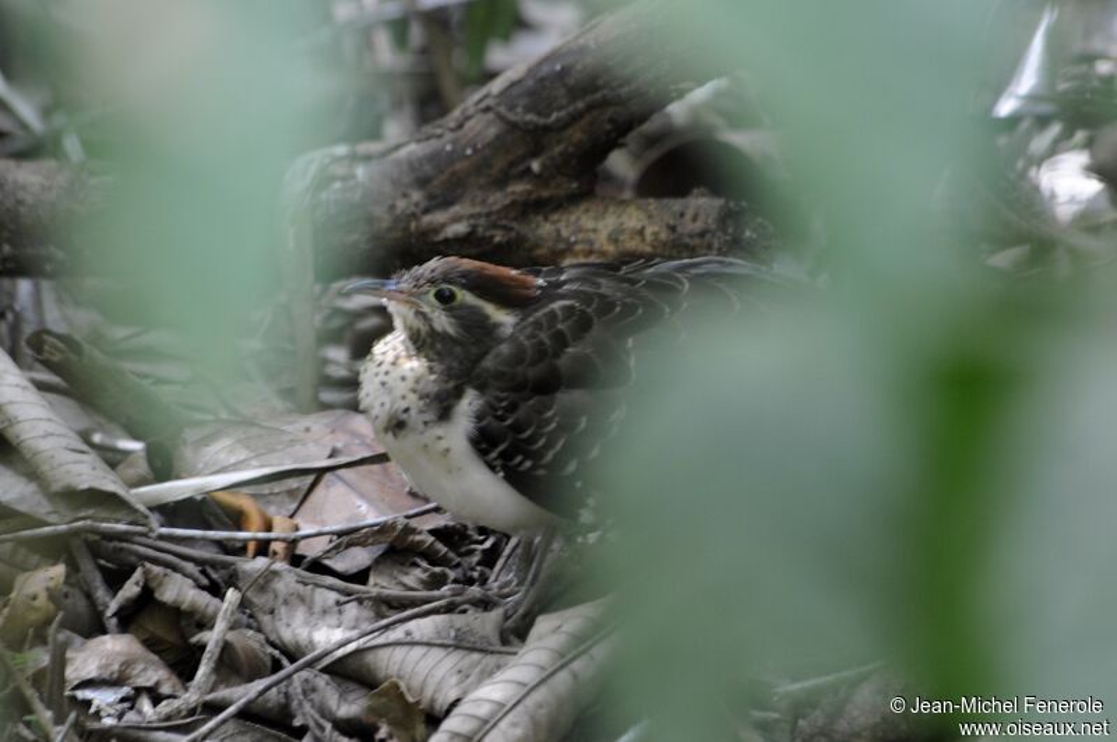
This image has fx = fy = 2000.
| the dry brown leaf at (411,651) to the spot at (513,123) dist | 23.7cm |
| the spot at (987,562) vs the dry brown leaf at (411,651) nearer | The spot at (987,562) |
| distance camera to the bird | 64.0cm |
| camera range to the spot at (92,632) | 65.0cm |
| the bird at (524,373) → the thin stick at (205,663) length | 13.5cm |
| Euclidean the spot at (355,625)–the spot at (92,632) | 8.5cm |
